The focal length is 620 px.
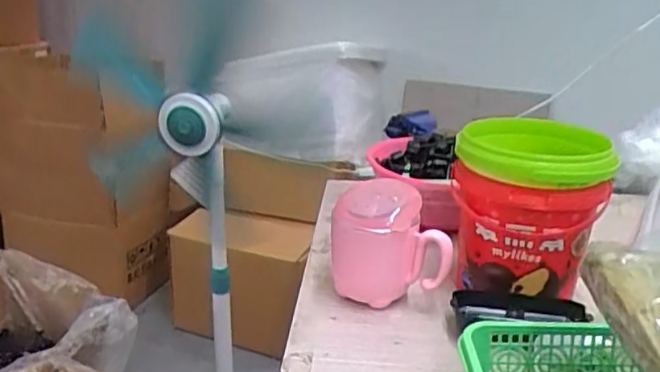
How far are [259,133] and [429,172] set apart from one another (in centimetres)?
120.9

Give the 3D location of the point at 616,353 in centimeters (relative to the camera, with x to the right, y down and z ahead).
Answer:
(20.0, 11.7, 43.3)

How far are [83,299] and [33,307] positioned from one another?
0.206 m

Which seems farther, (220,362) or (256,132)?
(256,132)

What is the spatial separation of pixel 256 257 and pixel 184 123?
2.247 ft

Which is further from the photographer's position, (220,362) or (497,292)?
(220,362)

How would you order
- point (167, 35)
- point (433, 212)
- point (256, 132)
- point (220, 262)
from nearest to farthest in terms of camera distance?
point (433, 212) → point (167, 35) → point (220, 262) → point (256, 132)

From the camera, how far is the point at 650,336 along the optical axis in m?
0.282

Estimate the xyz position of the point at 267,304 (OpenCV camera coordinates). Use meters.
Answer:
(-0.169, 0.321, 1.676)

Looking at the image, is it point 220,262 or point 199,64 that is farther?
point 220,262

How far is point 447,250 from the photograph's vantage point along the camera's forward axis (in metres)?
0.545

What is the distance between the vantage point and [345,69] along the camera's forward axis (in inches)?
64.75

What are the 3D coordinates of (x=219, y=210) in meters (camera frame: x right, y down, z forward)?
(-0.218, 0.048, 1.222)

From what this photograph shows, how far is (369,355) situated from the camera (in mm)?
496

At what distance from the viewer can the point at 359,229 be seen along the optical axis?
21.23 inches

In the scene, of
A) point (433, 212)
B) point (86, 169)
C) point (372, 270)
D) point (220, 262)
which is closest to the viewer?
point (372, 270)

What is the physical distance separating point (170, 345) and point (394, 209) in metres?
1.442

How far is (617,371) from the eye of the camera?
0.438 meters

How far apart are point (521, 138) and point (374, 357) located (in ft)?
0.869

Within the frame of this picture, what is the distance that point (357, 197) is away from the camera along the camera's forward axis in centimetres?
55.0

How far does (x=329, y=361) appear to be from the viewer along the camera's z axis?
491 millimetres

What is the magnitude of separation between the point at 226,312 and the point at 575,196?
35.82 inches

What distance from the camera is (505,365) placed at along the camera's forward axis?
44.0 centimetres
